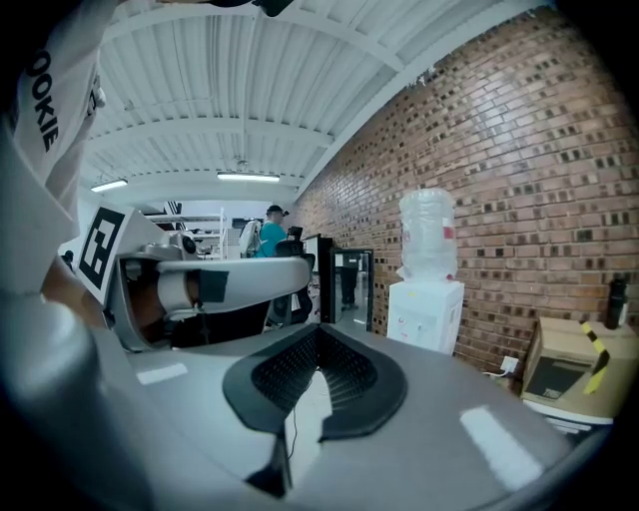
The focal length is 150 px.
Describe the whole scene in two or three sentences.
This is a wide fisheye view of an indoor workspace with a white ribbed ceiling and a brick wall on the right. A white water cooler and a cardboard box stand along the wall, and a person in a teal top and dark cap is in the background. Part of a gripper fills the bottom of the view, and someone in a white garment is close by on the left.
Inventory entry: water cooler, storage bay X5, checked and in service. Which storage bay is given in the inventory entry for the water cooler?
The entry gives storage bay X5.
What's the range from the camera to the spot at (x=301, y=125)? I need it in cm. Digits only.
177
Depth reading at the dispenser located at (x=426, y=309)? I need it in cm. Digits only.
53
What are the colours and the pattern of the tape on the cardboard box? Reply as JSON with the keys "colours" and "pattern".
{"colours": ["yellow", "black"], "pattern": "striped"}
The spot at (x=397, y=251) — depth? I need it in cm. Digits only.
112
Which of these two is further from the camera: the spot at (x=233, y=164), the spot at (x=295, y=247)?
spot at (x=233, y=164)
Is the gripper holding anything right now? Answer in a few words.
No, it looks empty.
